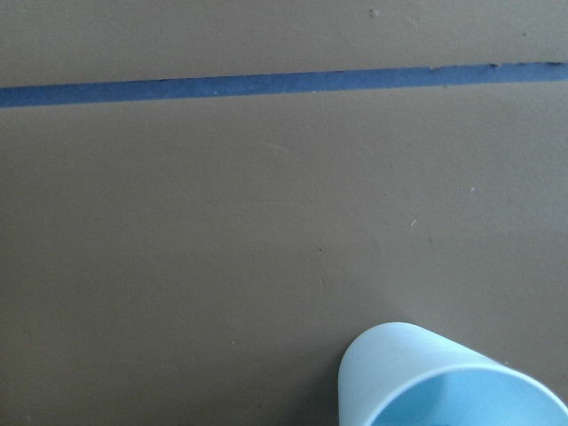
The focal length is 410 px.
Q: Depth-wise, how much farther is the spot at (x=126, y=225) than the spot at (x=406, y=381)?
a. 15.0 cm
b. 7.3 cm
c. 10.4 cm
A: b
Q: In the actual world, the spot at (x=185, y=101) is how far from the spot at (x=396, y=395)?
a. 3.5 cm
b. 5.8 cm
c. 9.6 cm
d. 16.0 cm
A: d
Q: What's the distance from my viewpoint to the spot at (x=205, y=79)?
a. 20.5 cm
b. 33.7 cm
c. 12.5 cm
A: a
